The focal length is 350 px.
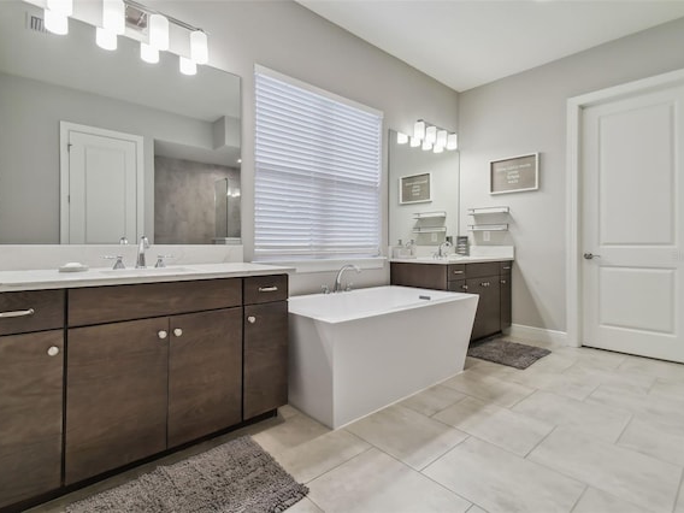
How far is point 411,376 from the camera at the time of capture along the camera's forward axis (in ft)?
7.53

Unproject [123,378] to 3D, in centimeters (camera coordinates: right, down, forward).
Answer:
(-89, 50, 140)

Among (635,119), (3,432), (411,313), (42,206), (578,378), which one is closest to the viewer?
(3,432)

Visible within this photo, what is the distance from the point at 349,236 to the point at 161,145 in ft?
5.44

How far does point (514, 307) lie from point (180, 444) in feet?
11.6

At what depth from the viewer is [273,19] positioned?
2.57 meters

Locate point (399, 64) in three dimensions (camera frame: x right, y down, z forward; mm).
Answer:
(571, -1939, 3564)

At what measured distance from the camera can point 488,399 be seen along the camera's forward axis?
2.28 metres

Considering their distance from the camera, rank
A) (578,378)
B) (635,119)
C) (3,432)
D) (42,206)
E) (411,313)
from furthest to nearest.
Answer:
(635,119)
(578,378)
(411,313)
(42,206)
(3,432)

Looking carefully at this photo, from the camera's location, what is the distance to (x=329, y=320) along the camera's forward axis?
5.98 ft

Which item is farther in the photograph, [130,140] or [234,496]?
[130,140]

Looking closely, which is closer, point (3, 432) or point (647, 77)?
point (3, 432)

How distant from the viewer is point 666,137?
3.07 metres

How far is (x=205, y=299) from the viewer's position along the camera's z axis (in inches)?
65.1

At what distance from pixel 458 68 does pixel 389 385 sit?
10.9 ft

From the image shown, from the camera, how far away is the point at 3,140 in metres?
1.60

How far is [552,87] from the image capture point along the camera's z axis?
363cm

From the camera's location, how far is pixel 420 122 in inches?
145

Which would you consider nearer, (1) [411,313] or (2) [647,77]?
(1) [411,313]

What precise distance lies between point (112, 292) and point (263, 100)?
1.76 meters

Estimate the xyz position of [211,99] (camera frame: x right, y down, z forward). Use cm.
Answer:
(-86, -103, 226)

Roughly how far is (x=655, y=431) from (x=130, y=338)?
264 cm

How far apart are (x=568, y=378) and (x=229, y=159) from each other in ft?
9.55
